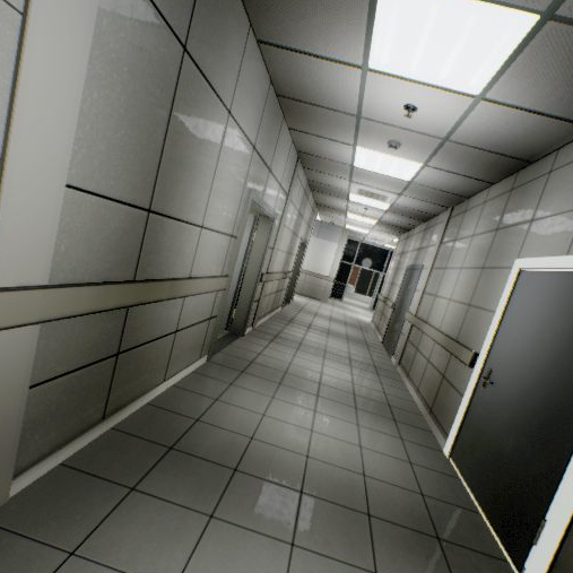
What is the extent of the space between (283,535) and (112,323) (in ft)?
5.52

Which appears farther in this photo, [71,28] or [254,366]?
[254,366]

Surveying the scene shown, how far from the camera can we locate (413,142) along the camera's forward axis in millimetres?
4483

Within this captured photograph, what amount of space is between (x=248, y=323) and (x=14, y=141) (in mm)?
5336

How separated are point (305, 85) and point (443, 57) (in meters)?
1.53

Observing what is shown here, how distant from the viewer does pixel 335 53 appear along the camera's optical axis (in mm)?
3186

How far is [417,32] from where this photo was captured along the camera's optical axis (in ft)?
8.58

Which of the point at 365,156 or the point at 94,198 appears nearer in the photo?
the point at 94,198

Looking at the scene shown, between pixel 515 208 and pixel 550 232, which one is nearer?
pixel 550 232

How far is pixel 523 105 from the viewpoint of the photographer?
3.03 m

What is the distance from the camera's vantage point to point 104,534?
176cm

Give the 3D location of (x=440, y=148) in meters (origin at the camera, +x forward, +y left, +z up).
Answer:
(4.43, -1.86, 1.64)

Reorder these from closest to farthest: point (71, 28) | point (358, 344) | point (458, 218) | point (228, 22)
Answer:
point (71, 28)
point (228, 22)
point (458, 218)
point (358, 344)

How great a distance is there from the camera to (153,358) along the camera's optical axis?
3.10 metres

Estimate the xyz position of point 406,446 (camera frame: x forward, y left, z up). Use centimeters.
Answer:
(366, -127, -171)

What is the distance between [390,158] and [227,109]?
113 inches

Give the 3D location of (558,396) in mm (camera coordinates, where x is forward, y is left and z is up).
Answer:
(2359, -1876, -759)

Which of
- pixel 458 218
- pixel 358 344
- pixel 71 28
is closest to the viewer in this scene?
pixel 71 28

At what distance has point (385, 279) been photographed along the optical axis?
1275 cm

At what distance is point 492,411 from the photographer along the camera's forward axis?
123 inches

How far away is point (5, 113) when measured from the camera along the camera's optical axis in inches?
54.2

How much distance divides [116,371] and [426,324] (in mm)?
4852

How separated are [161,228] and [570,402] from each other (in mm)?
3010
